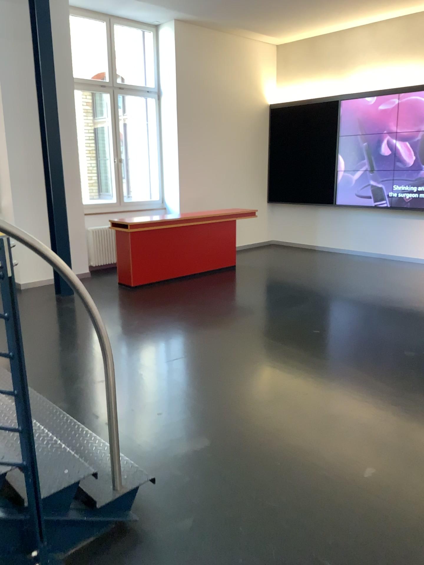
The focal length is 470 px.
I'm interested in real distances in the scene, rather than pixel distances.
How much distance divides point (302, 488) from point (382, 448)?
2.03ft

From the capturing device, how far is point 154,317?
490 centimetres

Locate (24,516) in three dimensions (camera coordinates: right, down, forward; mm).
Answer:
(-704, 906, 1777)

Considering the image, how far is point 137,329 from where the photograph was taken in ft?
15.1

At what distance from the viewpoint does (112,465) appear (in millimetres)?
2094

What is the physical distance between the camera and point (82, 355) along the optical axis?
4.18 metres

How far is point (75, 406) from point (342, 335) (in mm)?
2580

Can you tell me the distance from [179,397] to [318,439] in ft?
3.35

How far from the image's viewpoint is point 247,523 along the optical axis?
84.2 inches

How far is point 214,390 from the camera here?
3.42 metres

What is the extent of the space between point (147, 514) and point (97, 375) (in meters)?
1.69

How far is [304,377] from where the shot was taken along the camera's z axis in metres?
3.62

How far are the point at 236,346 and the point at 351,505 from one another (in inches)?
82.5

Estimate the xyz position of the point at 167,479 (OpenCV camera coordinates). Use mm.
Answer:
(-224, 1049, 2439)

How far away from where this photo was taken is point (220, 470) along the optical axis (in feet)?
8.22

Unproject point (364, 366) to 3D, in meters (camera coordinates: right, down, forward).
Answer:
(1.24, 0.73, 3.82)

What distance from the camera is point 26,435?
5.33ft
